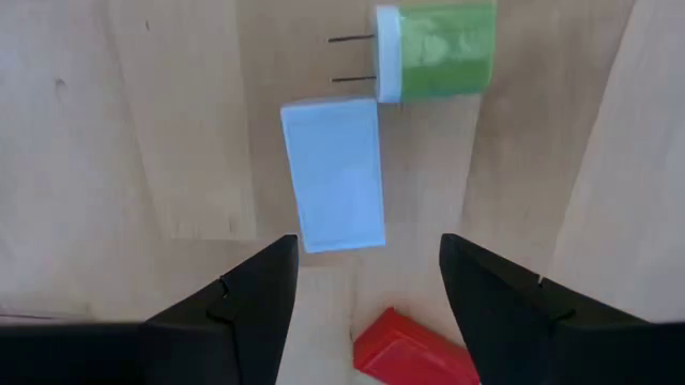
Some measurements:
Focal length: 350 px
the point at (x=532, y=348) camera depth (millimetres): 63
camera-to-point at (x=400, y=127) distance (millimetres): 142
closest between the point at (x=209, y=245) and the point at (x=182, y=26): point at (x=182, y=26)
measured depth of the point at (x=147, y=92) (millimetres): 137
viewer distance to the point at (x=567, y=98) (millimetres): 136
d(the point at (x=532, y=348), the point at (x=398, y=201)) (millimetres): 96
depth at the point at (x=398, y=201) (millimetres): 156
